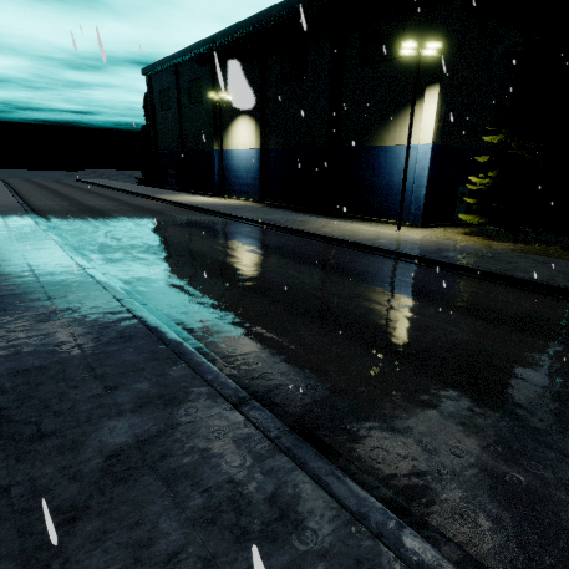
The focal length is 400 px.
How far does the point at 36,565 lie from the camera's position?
3189 millimetres

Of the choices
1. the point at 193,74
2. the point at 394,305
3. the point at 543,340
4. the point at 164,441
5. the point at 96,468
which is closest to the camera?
the point at 96,468

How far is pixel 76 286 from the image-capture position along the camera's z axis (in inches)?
437

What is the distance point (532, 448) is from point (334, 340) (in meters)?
4.30

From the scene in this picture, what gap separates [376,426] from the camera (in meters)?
5.41

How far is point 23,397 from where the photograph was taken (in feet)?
18.7

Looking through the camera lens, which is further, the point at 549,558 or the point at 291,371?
the point at 291,371

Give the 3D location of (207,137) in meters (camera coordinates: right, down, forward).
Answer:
(-9.01, -17.33, 51.39)

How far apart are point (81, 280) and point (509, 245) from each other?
2000 centimetres

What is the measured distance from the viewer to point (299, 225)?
2483 cm

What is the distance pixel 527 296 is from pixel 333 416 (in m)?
9.41

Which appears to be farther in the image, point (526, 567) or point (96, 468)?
point (96, 468)

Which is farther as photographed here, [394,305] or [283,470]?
[394,305]

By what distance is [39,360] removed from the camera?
6853mm

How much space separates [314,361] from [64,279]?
320 inches

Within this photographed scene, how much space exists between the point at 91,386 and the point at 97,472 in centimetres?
202

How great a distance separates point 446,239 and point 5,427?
71.4 feet

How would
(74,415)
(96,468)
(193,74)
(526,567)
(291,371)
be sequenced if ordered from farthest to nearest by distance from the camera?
(193,74), (291,371), (74,415), (96,468), (526,567)

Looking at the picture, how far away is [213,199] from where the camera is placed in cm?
4282

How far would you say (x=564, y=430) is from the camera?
5.27 m

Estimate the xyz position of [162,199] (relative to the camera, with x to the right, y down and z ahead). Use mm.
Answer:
(-11718, -7988, 41380)

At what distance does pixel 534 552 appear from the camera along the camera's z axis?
340 cm

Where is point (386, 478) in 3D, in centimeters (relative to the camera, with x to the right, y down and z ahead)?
(121, 231, 440)
